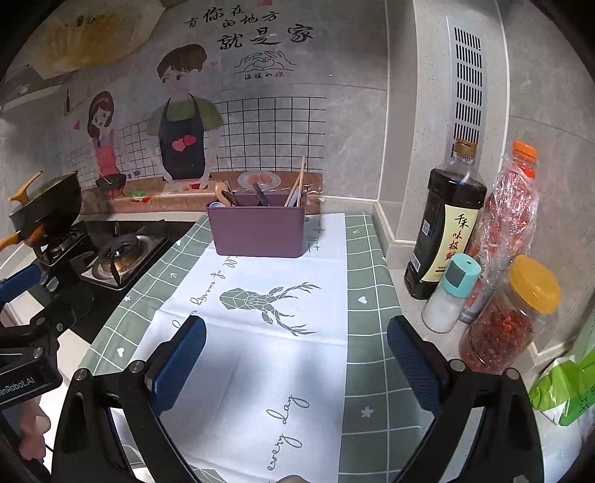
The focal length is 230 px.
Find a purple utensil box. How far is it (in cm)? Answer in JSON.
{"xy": [246, 230], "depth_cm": 42.3}
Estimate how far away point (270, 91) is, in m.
0.444
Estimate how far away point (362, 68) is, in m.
0.380
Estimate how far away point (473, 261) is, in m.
0.248
